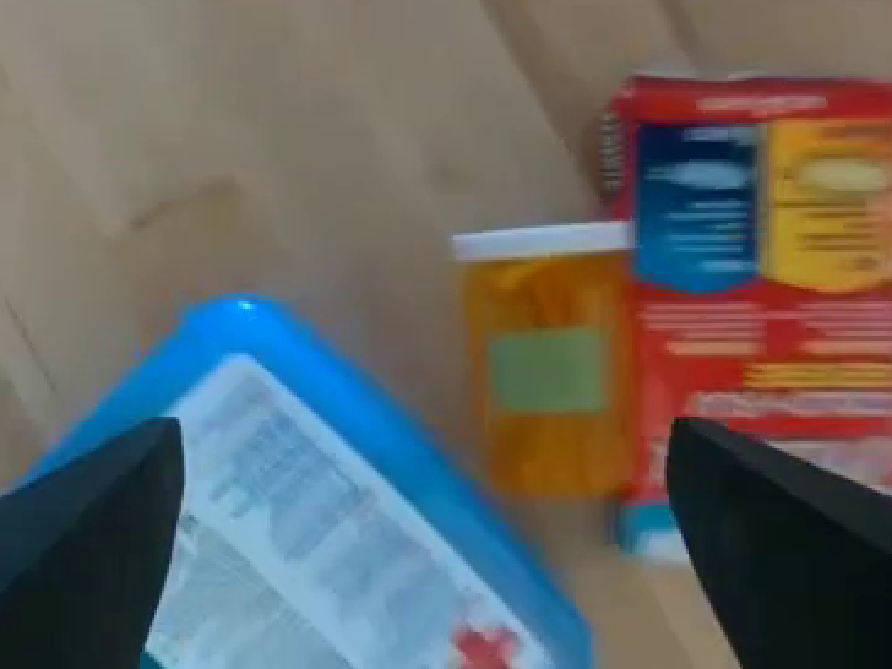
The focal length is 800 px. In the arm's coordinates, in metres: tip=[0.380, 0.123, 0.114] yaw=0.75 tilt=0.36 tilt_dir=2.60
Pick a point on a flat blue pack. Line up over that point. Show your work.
Flat blue pack: at (305, 550)
Going straight down, the gripper lands at: (451, 387)
Error right in the image ≈ -0.037 m
Error up in the image ≈ -0.038 m
Image right, in the arm's axes = (cos(yaw), sin(yaw)) = (cos(0.75), sin(0.75)) = (0.732, 0.682)
Image up, in the arm's axes = (-sin(yaw), cos(yaw)) = (-0.682, 0.732)
Move = error right * image right + error up * image up = -0.037 * (0.732, 0.682) + (-0.038) * (-0.682, 0.732) = (-0.001, -0.053) m
Target = tip + move = (0.380, 0.123) + (-0.001, -0.053) = (0.379, 0.070) m
Length of the move = sqrt((-0.001)^2 + (-0.053)^2) = 0.053 m
Lined up before moving (within 0.02 m)? 0.053 >= 0.02, so no
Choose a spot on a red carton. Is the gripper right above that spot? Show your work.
Red carton: at (765, 292)
Going straight down, the gripper lands at: (451, 387)
Error right in the image ≈ 0.086 m
Error up in the image ≈ 0.028 m
Image right, in the arm's axes = (cos(yaw), sin(yaw)) = (cos(0.75), sin(0.75)) = (0.732, 0.682)
Image up, in the arm's axes = (-sin(yaw), cos(yaw)) = (-0.682, 0.732)
Move = error right * image right + error up * image up = 0.086 * (0.732, 0.682) + 0.028 * (-0.682, 0.732) = (0.044, 0.079) m
Target = tip + move = (0.380, 0.123) + (0.044, 0.079) = (0.424, 0.202) m
Length of the move = sqrt(0.044^2 + 0.079^2) = 0.090 m
Lined up (within 0.02 m)? 0.090 >= 0.02, so no
